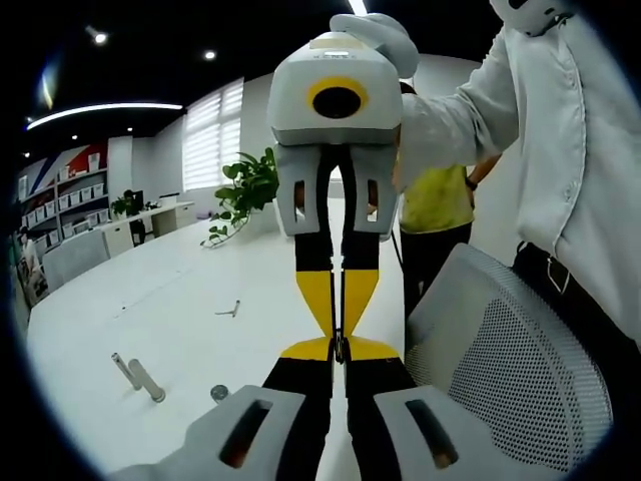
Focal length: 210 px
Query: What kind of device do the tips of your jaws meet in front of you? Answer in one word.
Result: Gripper
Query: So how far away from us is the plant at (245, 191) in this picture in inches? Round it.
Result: It's roughly 30 inches from the lens.
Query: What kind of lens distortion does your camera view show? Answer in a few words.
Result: Wide-angle fisheye distortion
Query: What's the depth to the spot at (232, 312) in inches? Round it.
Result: 14 inches, roughly.
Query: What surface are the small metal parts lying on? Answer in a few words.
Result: A white tabletop
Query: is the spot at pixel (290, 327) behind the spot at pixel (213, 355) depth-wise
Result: Yes
